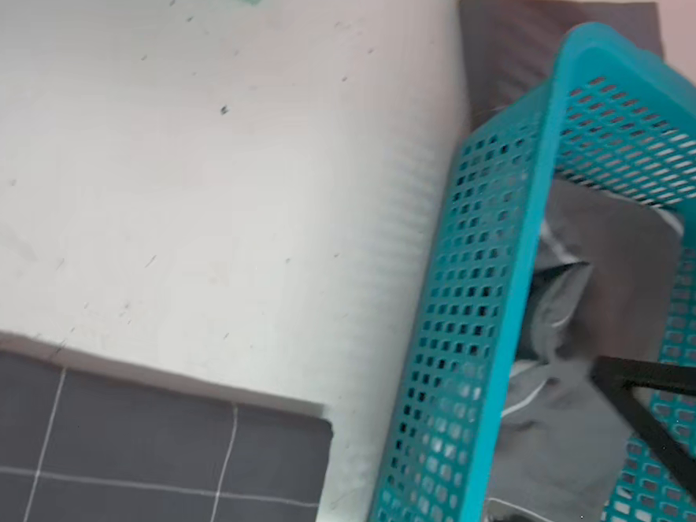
Between the point at column 589, row 207 and the point at column 399, row 513, the object deeper in the scene is the point at column 589, row 207.
Measured from the camera, the point at column 94, row 501 is 26.0 centimeters away.
Between the point at column 367, row 449 and the point at column 81, row 253, the lens is nearest to the point at column 81, row 253.
From the viewpoint of this photo, the point at column 567, row 4 is 44.4 centimeters away.
The point at column 303, row 401 has a depth from the camera of 33.7 centimeters.
The Euclidean distance from the point at column 81, row 253 to the point at column 94, row 501 measures 12.3 centimeters.
